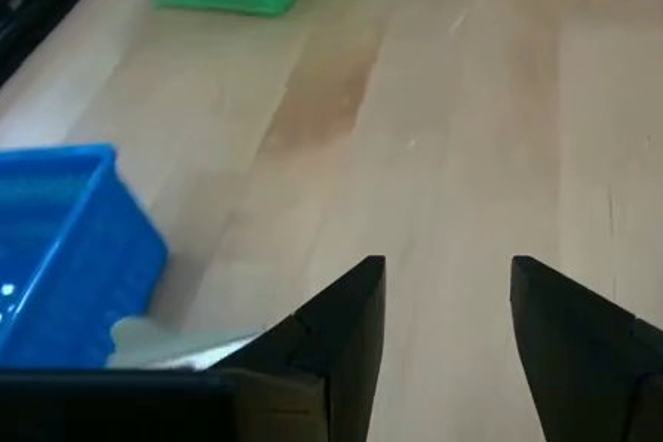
Input: What is the lateral distance, with direction, from the gripper tips to the blue basket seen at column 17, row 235?
Output: left by 19 cm
Input: Measured only along the gripper's pointing direction, how far away from the fingertips is the blue basket?
Output: 10 cm
